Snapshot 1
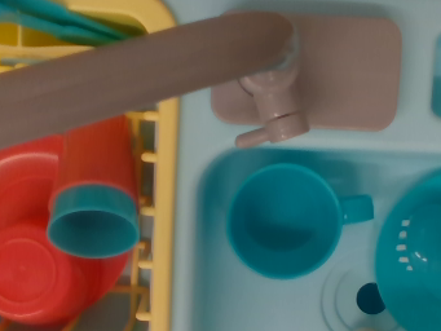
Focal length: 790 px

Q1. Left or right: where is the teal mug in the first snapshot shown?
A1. right

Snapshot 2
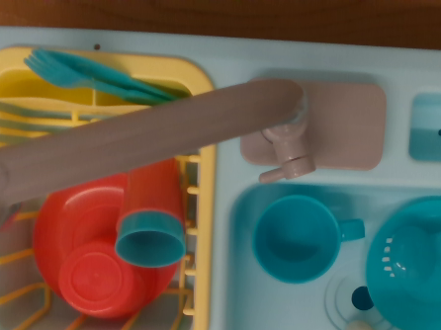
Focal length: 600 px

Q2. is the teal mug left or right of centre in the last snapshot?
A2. right

